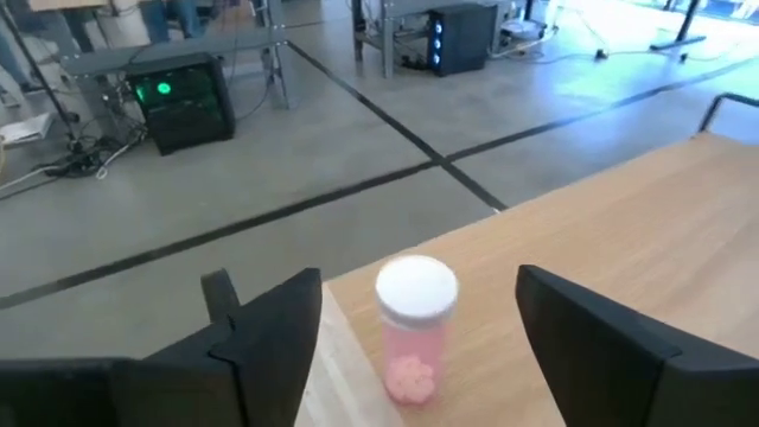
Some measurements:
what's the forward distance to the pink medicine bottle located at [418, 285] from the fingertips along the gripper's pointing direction About 12 mm, forward only.
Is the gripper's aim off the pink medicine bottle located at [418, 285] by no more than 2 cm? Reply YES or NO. YES.
